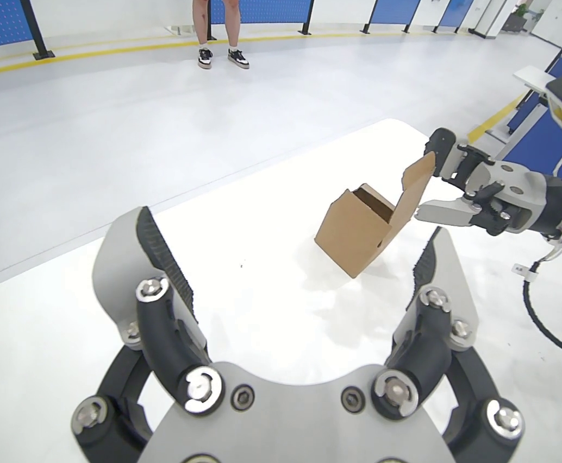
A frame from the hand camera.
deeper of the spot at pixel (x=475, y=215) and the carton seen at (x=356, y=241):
the carton seen at (x=356, y=241)
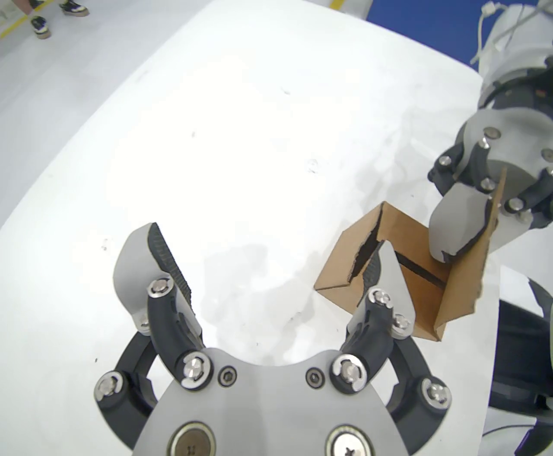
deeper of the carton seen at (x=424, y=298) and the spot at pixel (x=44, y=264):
the spot at pixel (x=44, y=264)
